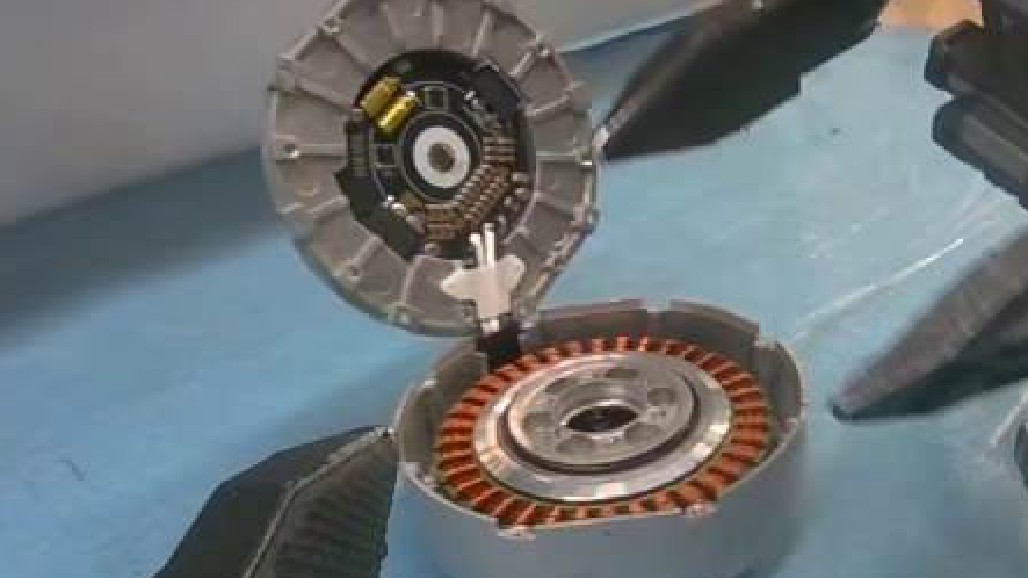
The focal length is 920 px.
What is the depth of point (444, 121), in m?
0.234
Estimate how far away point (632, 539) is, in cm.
17.6
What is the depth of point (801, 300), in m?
0.308
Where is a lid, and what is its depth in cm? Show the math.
Position in the image: (428, 147)
Edges: (309, 32), (554, 276)
Apparent size = sqrt((554 - 309)^2 + (276 - 32)^2) = 346 px
Physical size: about 8.5 cm
Distance = focal length * physical size / apparent size = 920 * 8.5 / 346 = 22.6 cm
